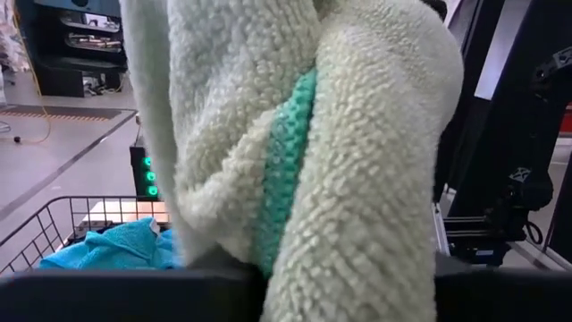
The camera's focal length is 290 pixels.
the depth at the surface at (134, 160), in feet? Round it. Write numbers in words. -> Seven feet.
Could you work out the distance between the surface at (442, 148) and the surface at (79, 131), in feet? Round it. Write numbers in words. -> Fourteen feet.
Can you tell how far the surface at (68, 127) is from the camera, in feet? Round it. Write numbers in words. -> Twelve feet.
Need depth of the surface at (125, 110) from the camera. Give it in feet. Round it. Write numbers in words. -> Fourteen feet.
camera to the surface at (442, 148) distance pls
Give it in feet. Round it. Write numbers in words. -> Two feet.
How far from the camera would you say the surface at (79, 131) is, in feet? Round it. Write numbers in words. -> Twelve feet.
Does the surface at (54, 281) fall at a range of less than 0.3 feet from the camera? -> Yep.
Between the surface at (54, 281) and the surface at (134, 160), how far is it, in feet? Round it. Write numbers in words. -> Seven feet.
